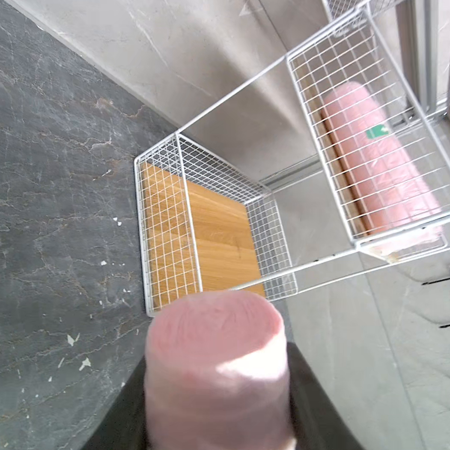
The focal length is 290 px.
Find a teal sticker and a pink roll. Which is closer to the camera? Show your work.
Teal sticker: at (376, 131), depth ≈ 24.8 cm
Pink roll: at (216, 381), depth ≈ 6.4 cm
Compare the depths: 6.4 < 24.8
Answer: pink roll
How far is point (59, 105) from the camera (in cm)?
33.3
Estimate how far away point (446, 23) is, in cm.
44.3
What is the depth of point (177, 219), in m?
0.425
